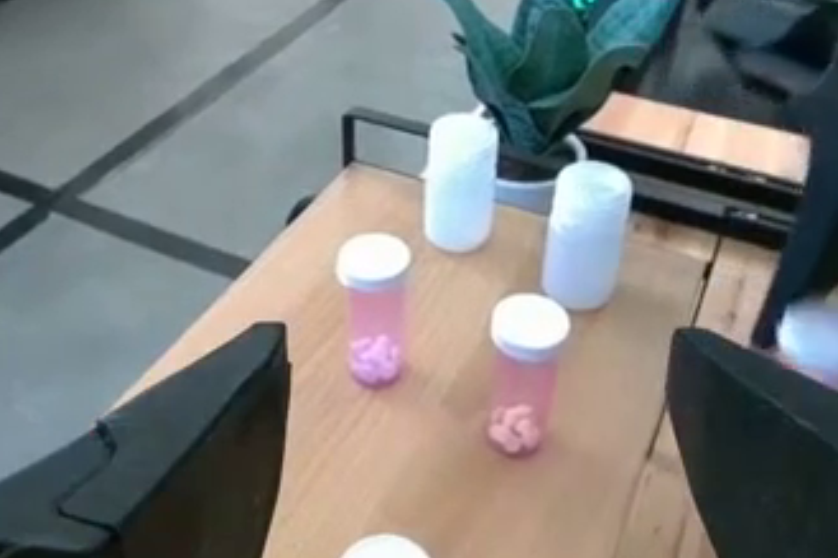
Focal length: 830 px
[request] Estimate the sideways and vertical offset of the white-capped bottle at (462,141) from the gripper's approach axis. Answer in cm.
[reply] right 0.8 cm; down 3.7 cm
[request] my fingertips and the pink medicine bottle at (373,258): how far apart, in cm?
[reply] 19.8 cm
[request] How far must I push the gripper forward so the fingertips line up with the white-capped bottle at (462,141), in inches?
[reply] 10.5 in
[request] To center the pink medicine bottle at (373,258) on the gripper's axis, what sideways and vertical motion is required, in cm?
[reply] left 2.8 cm; down 6.1 cm
